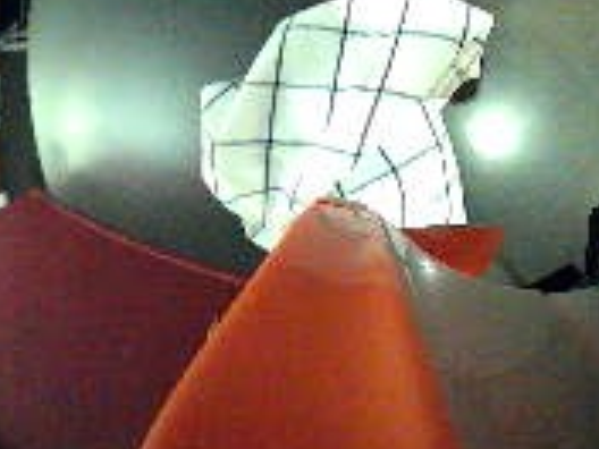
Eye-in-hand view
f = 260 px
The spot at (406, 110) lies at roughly 7.7 inches from the camera.
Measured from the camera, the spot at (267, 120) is 8.8 inches away.
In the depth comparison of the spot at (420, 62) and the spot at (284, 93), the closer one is the spot at (420, 62).
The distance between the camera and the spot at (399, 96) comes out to 7.4 inches.
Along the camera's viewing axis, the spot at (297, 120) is 8.6 inches out.
